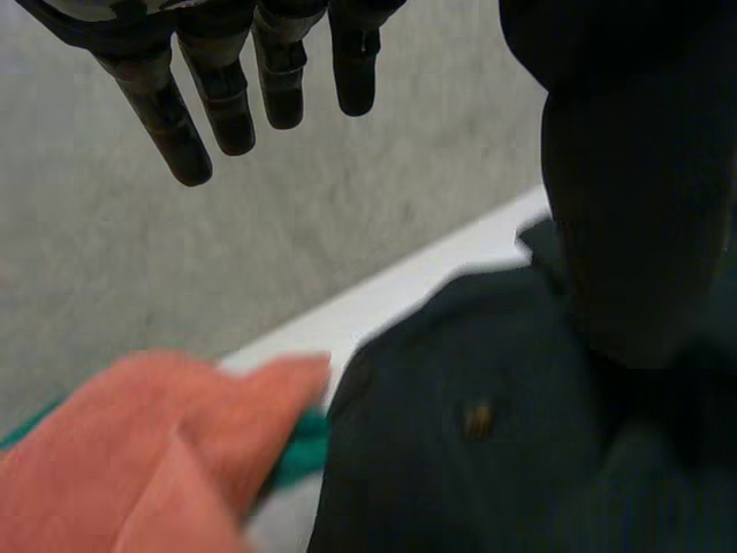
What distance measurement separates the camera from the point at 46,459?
11.95 inches

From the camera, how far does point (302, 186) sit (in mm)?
673

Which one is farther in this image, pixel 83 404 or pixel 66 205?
pixel 66 205

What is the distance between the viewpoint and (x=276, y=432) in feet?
1.016

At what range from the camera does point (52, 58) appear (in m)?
0.523

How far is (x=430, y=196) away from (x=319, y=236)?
21.3 cm

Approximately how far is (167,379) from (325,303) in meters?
0.354

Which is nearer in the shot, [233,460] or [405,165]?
[233,460]

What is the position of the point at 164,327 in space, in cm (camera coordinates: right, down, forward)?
(-27.5, 6.3, 60.3)

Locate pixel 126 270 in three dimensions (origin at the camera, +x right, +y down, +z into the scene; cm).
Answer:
(-31.2, -1.3, 57.7)

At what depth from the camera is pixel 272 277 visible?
2.184ft

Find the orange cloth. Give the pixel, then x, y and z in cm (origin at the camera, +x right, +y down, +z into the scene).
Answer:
[150,449], at (-15.6, 12.1, 31.9)

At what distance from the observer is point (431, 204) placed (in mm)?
779

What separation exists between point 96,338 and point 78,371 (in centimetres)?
4.6

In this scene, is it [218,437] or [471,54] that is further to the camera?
[471,54]

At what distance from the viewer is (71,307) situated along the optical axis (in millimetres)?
554

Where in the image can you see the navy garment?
(461, 461)

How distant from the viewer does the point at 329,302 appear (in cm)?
70.0

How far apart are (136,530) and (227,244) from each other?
16.98 inches
